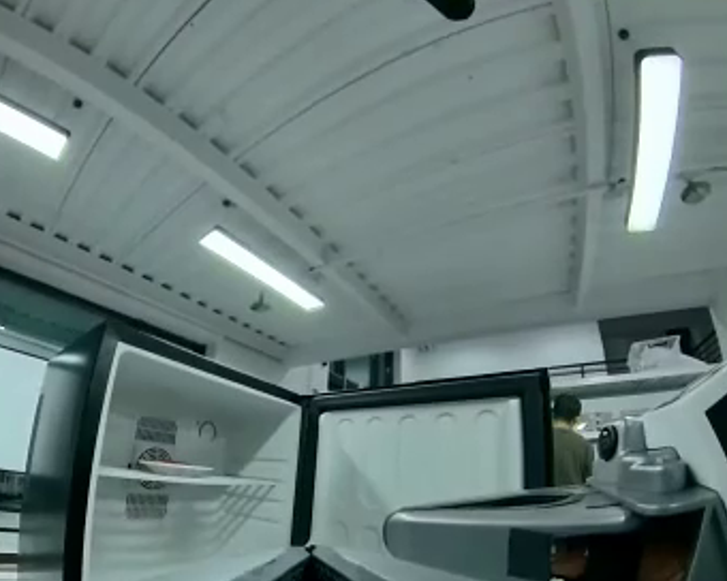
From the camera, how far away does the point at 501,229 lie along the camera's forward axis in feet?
8.384

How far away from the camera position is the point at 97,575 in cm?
28.2

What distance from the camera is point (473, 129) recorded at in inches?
73.06

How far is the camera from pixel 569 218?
2.368 metres

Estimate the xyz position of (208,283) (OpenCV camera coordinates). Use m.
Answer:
(-1.588, -0.136, 3.166)

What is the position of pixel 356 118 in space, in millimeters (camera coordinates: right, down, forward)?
(-21, -966, 1815)

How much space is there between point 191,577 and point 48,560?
41.6 cm

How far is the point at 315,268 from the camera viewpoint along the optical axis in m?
2.922

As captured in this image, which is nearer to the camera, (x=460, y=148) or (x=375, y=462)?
(x=375, y=462)

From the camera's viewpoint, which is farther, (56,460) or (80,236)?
(80,236)

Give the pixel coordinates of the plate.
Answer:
[169, 468]

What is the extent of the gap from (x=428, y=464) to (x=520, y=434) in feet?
0.458

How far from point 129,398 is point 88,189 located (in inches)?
93.80

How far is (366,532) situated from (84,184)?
2.796 metres

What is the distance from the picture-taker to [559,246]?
104.17 inches

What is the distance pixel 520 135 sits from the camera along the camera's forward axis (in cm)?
185.5

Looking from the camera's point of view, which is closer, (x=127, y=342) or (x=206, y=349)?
(x=127, y=342)

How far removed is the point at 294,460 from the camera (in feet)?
1.763
